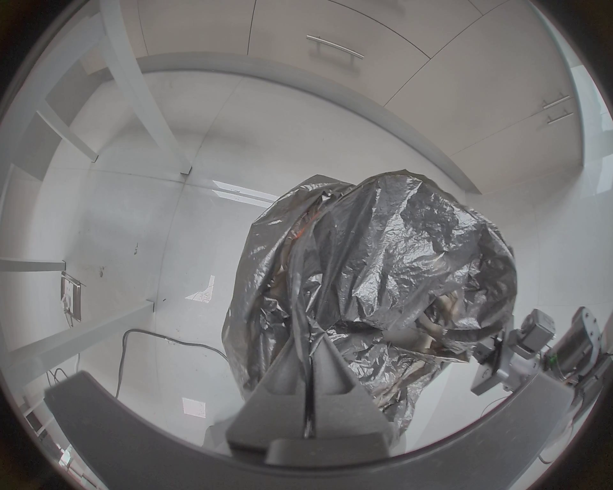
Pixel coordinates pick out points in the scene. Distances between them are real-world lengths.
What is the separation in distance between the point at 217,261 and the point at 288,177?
0.880 ft

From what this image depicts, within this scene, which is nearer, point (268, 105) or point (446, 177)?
point (268, 105)

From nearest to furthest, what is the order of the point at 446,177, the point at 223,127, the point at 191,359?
the point at 191,359
the point at 223,127
the point at 446,177

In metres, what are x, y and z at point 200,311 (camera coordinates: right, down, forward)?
(-0.235, 0.145, 0.314)

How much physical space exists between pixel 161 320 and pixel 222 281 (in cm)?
17.9

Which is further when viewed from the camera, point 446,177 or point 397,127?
point 446,177

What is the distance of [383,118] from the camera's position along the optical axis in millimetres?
491

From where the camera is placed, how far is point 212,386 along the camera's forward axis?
11.54 inches

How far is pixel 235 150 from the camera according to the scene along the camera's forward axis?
1.215 ft

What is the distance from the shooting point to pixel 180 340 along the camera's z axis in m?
0.288

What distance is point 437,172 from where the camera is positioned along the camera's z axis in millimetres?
654

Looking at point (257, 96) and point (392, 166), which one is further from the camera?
point (392, 166)

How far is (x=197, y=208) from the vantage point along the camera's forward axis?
13.15 inches

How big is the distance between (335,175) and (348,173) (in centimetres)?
4.8

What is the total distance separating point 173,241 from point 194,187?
135 mm

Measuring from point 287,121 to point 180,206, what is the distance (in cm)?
38.1

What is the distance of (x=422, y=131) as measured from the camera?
458 millimetres

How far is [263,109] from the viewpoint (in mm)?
404

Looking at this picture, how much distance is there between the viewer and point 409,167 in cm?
57.1

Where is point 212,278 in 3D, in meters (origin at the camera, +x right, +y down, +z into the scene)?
(-0.207, 0.071, 0.332)

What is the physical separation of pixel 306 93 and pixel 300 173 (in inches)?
13.88

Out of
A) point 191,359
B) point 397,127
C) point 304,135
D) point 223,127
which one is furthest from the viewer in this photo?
point 397,127

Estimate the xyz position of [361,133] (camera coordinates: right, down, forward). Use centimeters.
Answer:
(19.5, -40.3, 50.7)
